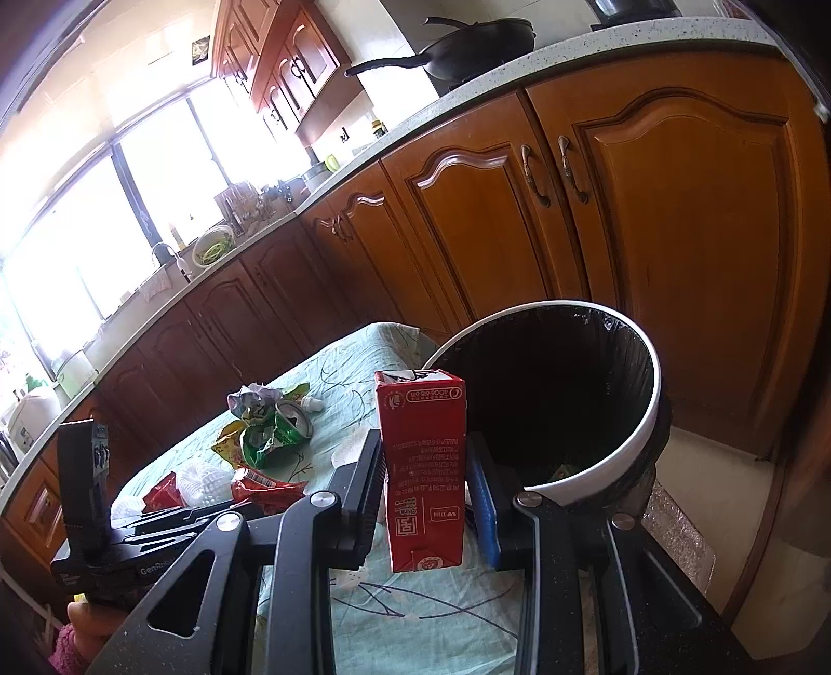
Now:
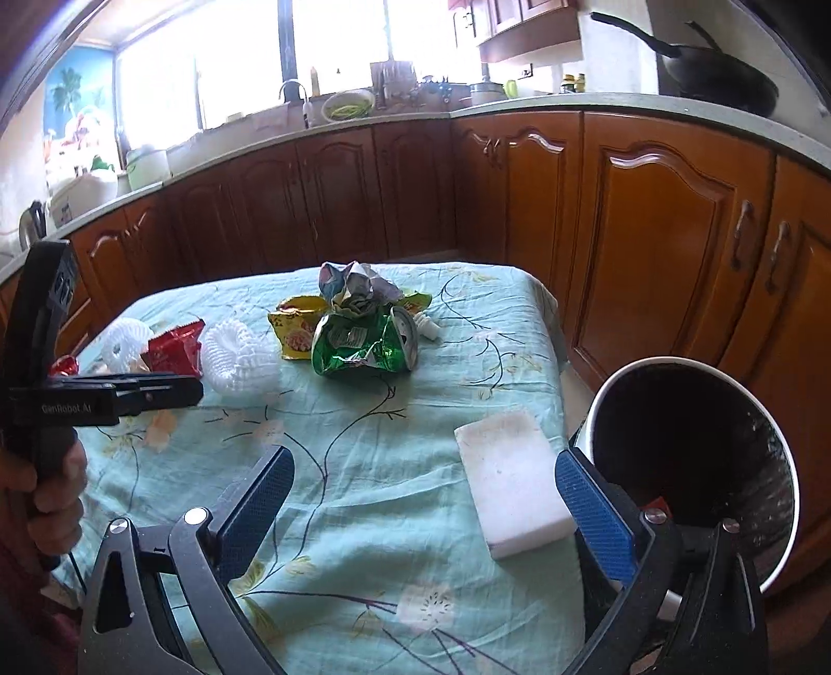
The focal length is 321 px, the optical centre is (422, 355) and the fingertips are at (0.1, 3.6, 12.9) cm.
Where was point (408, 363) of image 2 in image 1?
[304, 434]
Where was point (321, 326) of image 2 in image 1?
[242, 438]
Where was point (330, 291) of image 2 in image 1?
[239, 413]
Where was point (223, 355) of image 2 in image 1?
[193, 485]
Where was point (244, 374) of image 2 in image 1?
[209, 488]
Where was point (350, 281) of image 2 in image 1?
[244, 400]
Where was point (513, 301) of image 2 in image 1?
[366, 353]
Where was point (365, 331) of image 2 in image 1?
[272, 427]
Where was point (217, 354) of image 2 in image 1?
[189, 486]
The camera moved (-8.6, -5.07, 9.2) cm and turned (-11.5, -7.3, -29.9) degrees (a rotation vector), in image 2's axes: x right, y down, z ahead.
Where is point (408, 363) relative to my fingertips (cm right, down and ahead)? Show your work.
Same point in image 1: (304, 434)
Lens distortion: too large to triangulate
Estimated depth ~ 25.6 cm
Right of the camera = (x - centre x) * depth / focal length = (408 - 422) * 25.6 / 321 = -1.1 cm
Down from the camera = (y - centre y) * depth / focal length = (363 - 355) * 25.6 / 321 = 0.6 cm
From the fingertips = (right, down, depth) - fingertips = (-1.1, 0.6, 25.6) - (0.1, 3.6, 12.9) = (-1.2, -3.0, 12.7) cm
If I closed now, would that point be between the fingertips? no
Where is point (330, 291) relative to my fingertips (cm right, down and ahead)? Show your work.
Same point in image 1: (239, 413)
Lens distortion: too large to triangulate
Estimated depth ~ 26.9 cm
Right of the camera ~ -8.0 cm
Down from the camera ~ -5.6 cm
From the fingertips = (right, down, depth) - fingertips = (-8.0, -5.6, 26.9) - (0.1, 3.6, 12.9) = (-8.1, -9.2, 14.0) cm
If I closed now, would that point be between the fingertips? no
